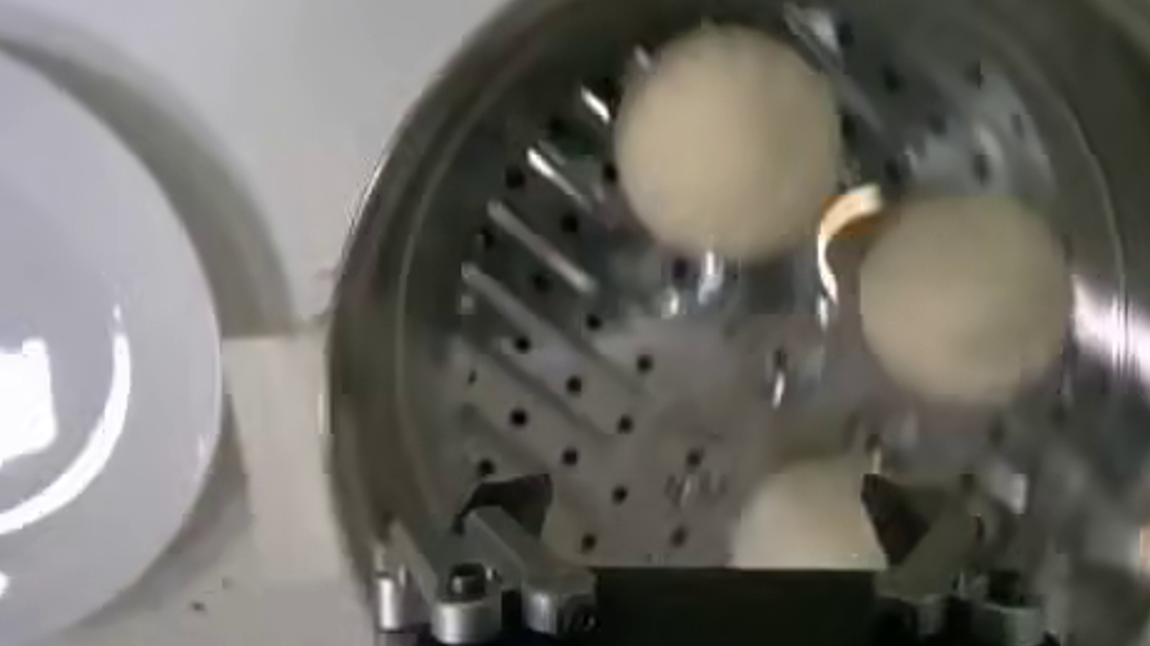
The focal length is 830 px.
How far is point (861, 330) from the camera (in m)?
0.316
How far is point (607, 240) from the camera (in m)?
0.297
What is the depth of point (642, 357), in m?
0.308
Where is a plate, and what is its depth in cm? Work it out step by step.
Location: (43, 385)
Edges: (42, 78), (42, 634)
Apparent span = 634 - 78 = 556 px
Physical span ≈ 28.8 cm
Depth = focal length · physical span / apparent span = 830 · 28.8 / 556 = 43.0 cm
